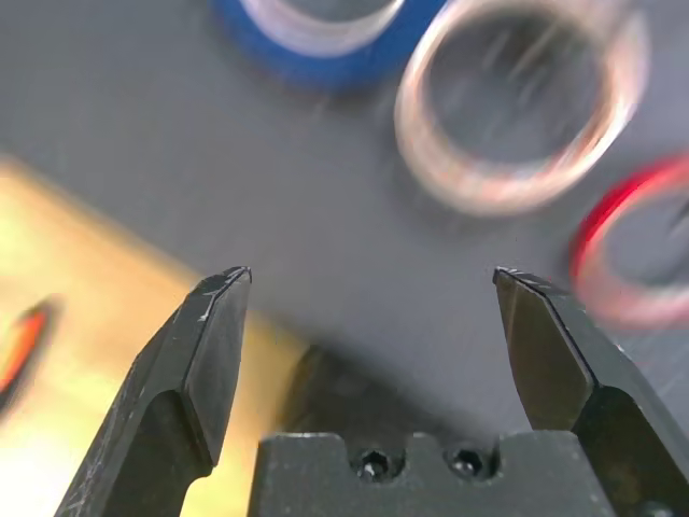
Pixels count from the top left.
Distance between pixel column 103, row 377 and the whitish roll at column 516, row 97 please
10.1 in
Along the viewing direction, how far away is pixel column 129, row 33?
8.6 in
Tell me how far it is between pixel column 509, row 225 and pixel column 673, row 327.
4.7 in
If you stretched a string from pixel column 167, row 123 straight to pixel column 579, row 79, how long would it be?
8.4 in
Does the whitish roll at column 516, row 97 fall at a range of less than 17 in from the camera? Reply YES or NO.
YES
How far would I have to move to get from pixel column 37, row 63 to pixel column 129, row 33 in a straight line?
2.5 in
